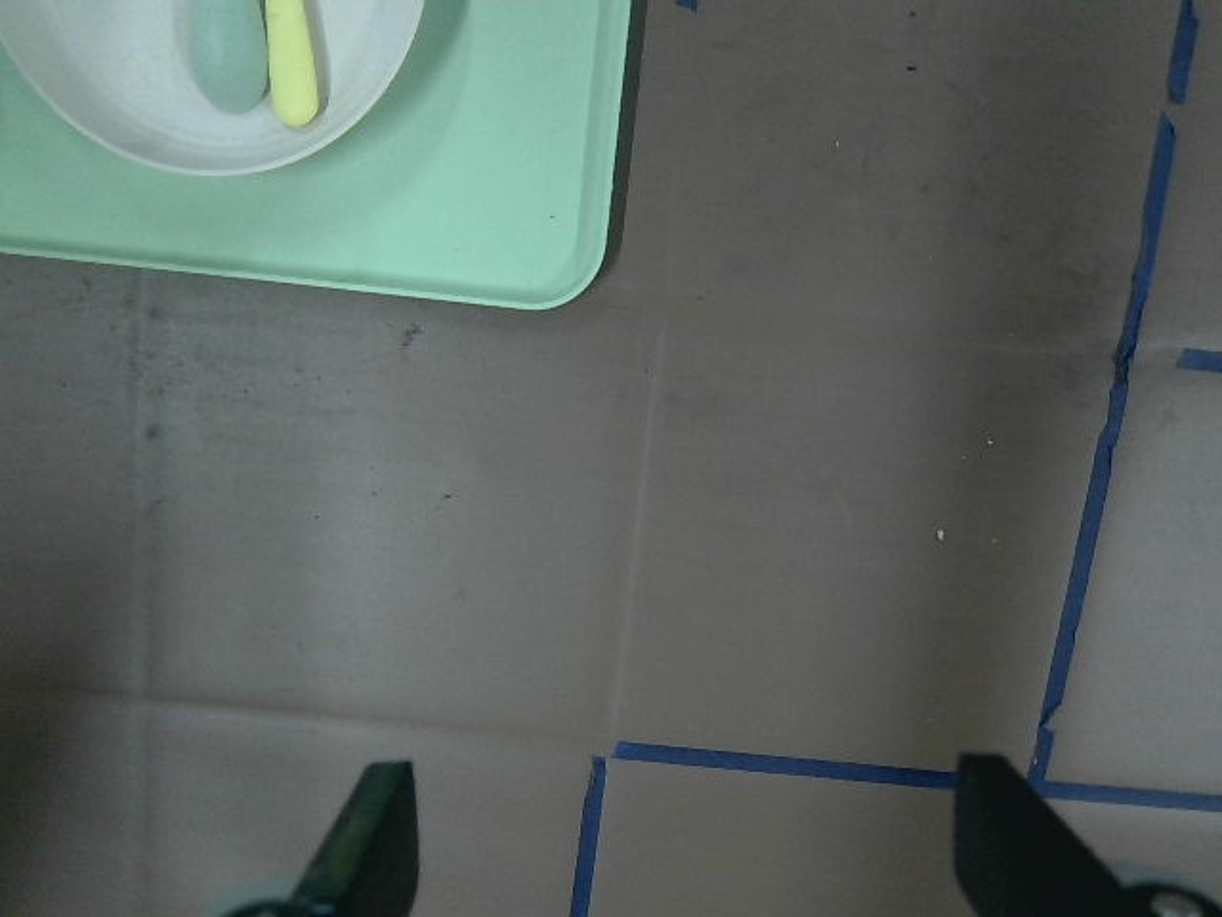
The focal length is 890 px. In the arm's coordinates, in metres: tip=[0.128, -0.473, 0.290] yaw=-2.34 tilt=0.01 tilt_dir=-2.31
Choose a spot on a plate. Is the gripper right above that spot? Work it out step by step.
Plate: pixel (107, 65)
Spot straight below the gripper: (632, 508)
Gap right in the image ≈ -0.243 m
Gap up in the image ≈ 0.218 m
Image right, in the arm's axes = (cos(yaw), sin(yaw)) = (cos(-2.34), sin(-2.34)) = (-0.696, -0.718)
Image up, in the arm's axes = (-sin(yaw), cos(yaw)) = (0.718, -0.696)
Move = gap right * image right + gap up * image up = -0.243 * (-0.696, -0.718) + 0.218 * (0.718, -0.696) = (0.326, 0.023) m
Goal = tip + move = (0.128, -0.473) + (0.326, 0.023) = (0.454, -0.450) m
Length of the move = sqrt(0.326^2 + 0.023^2) = 0.327 m
Lined up (within 0.02 m)? 0.327 >= 0.02, so no
